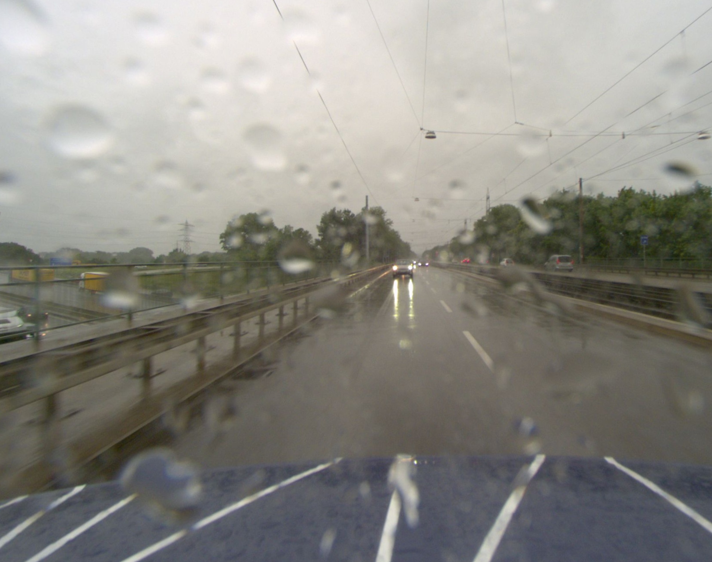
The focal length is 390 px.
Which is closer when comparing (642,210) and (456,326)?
(456,326)

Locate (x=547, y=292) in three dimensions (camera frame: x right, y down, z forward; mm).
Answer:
(7957, 497, 15394)

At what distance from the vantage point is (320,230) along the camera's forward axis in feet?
235

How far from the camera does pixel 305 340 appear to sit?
8420mm

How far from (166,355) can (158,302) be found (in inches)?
263

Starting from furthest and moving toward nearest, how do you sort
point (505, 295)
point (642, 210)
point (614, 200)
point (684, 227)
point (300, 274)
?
point (614, 200)
point (642, 210)
point (684, 227)
point (300, 274)
point (505, 295)

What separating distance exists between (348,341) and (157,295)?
239 inches

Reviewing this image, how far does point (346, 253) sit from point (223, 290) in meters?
53.8

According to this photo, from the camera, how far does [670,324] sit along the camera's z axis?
7.71 meters

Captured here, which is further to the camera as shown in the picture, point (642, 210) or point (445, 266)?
point (445, 266)

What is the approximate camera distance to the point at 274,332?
29.8 feet

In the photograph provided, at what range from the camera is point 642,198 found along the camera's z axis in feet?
132

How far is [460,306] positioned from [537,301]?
3123 millimetres

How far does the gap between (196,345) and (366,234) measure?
242ft

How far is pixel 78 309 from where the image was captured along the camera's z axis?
8804 mm

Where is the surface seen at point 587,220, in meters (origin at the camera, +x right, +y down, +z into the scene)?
(31.64, -8.22, 49.40)

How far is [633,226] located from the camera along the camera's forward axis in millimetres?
37562

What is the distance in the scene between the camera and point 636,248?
1654 inches

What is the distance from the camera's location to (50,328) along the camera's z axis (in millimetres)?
8248

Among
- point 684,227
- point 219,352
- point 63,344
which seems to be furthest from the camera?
point 684,227

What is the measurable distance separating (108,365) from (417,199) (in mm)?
45222

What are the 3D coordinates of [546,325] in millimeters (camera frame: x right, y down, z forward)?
(4386, 1023, 8542)
